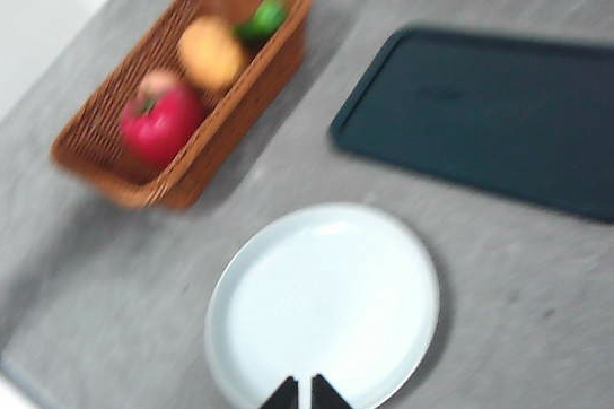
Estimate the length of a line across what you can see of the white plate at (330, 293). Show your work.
True span ≈ 18.7 cm
Edges: (207, 347), (437, 282)
Span in the image = sqrt((437 - 207)^2 + (347 - 282)^2) = 239 px
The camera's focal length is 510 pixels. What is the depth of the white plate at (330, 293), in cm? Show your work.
Distance = focal length * true span / span in the image = 510 * 18.7 / 239 = 39.9 cm
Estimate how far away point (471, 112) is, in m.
0.437
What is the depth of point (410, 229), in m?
0.410
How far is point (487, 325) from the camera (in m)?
0.353
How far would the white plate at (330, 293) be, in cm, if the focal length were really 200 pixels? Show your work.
Distance = focal length * true span / span in the image = 200 * 18.7 / 239 = 15.6 cm
